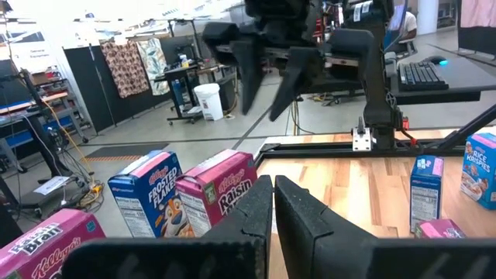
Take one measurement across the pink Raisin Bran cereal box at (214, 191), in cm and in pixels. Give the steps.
Actual span: about 8.0 cm
Endpoints: (185, 208), (255, 168)
Apparent span = sqrt((255 - 185)^2 + (208 - 168)^2) = 81 px
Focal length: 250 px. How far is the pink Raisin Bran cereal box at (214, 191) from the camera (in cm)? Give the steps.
Depth = focal length * actual span / apparent span = 250 * 8.0 / 81 = 24.7 cm
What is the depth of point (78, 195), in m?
2.674
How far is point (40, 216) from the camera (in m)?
2.393
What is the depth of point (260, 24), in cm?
27.7
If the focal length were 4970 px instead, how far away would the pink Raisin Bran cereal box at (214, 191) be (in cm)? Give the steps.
Depth = focal length * actual span / apparent span = 4970 * 8.0 / 81 = 490.9 cm
